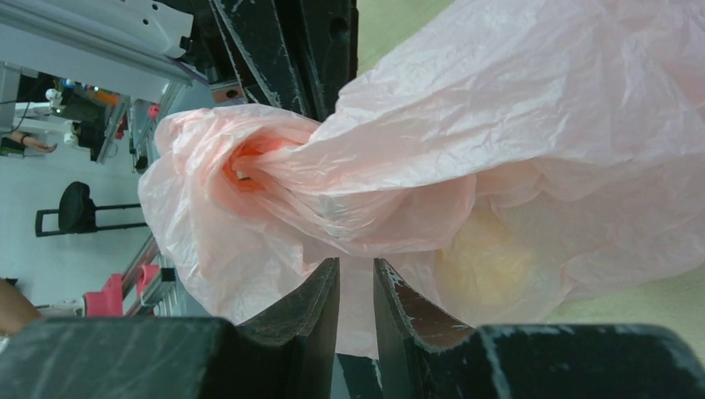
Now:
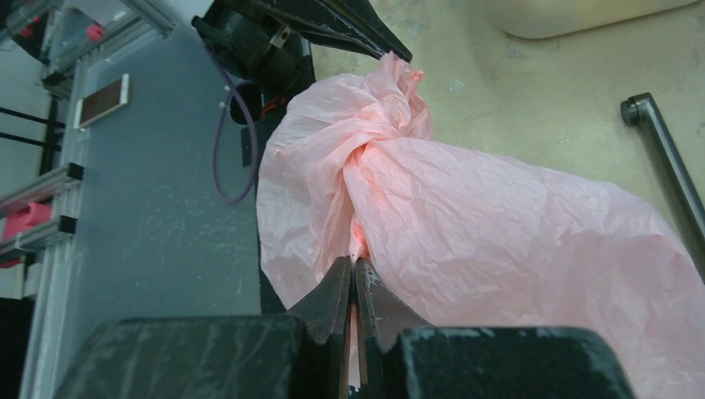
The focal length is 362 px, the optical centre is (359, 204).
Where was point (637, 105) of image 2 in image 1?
out of view
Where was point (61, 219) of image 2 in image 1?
[162, 270]
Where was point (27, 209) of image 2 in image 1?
[143, 273]
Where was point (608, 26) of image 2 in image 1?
out of view
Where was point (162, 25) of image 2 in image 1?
[187, 77]
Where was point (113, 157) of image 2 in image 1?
hidden
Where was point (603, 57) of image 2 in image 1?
out of view
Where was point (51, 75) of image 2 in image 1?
[139, 160]
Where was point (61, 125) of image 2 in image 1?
hidden
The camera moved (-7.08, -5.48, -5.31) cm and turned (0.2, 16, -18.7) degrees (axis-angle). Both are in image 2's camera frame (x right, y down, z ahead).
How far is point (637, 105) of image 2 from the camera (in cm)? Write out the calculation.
Same point in image 1: out of view, so can't triangulate
Estimated depth ≈ 31.8 cm
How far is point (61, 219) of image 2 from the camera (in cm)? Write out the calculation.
Same point in image 1: (162, 270)
Lens distortion: small
With the camera's turn undone = (162, 270) rotated by (-0.2, -16, 18.7) degrees = (-11, 185)
Disparity in x = -11 - 61 = -72 px
Pixels from centre = -11 - 359 = -370 px
Depth = (focal length × move right - pixels from centre × move ahead) / disparity = (362 × (-7.08) - (-370) × (-5.31)) / (-72) = (-2562.96 - 1964.7) / (-72) = -4527.66 / (-72) = 62.9 cm
